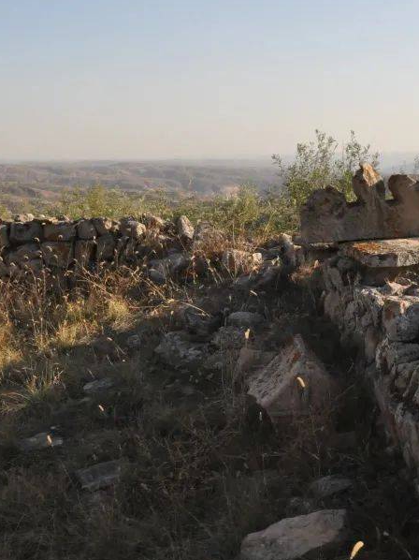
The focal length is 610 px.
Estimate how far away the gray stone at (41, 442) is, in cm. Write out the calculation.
Endpoints: (20, 445), (62, 437)
Actual span ≈ 36.7 cm
Apparent span = √((62 − 20)² + (445 − 437)²) = 43 px
Depth = focal length × actual span / apparent span = 610 × 36.7 / 43 = 520.6 cm
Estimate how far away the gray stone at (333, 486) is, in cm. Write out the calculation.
Endpoints: (311, 492), (349, 478)
Actual span ≈ 25.6 cm
Apparent span = √((349 − 311)² + (492 − 478)²) = 40 px
Depth = focal length × actual span / apparent span = 610 × 25.6 / 40 = 390.4 cm
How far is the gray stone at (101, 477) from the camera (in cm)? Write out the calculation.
Endpoints: (76, 477), (126, 465)
Actual span ≈ 38.6 cm
Apparent span = √((126 − 76)² + (477 − 465)²) = 51 px
Depth = focal length × actual span / apparent span = 610 × 38.6 / 51 = 461.7 cm
